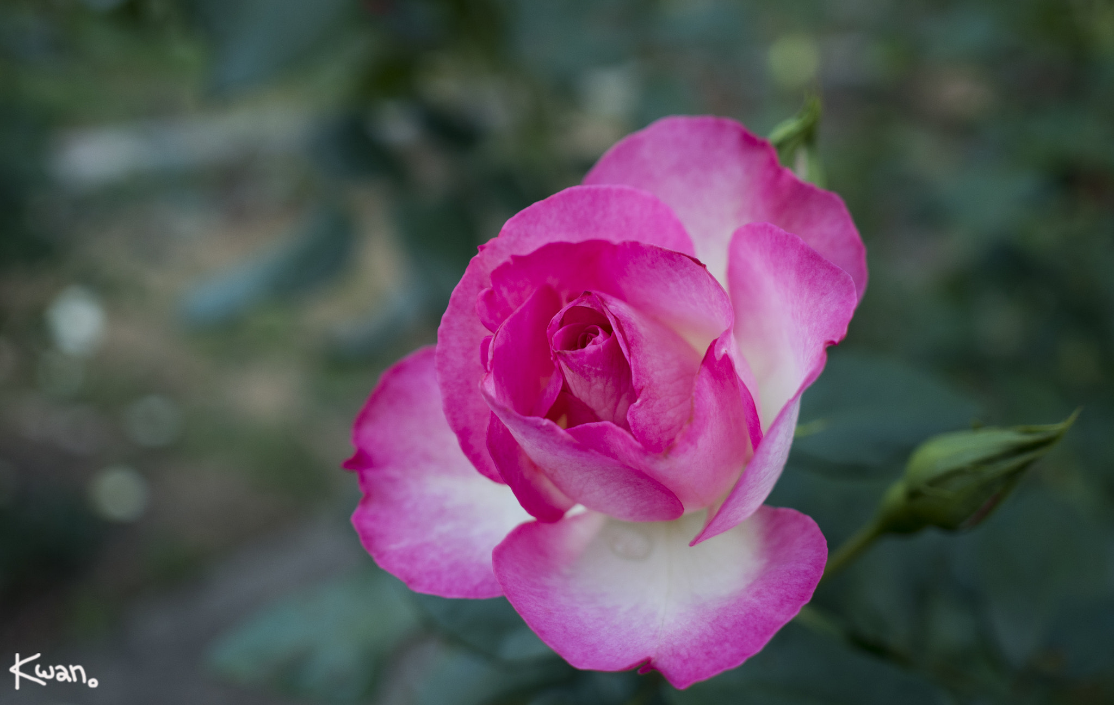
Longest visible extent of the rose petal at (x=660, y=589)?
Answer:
approx. 0.047 m
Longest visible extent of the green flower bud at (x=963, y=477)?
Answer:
approx. 0.038 m
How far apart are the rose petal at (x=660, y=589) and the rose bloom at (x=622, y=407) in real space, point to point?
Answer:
approx. 0.029 m
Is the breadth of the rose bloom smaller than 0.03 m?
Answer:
no
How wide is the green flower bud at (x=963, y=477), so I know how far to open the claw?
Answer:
approx. 0.016 m
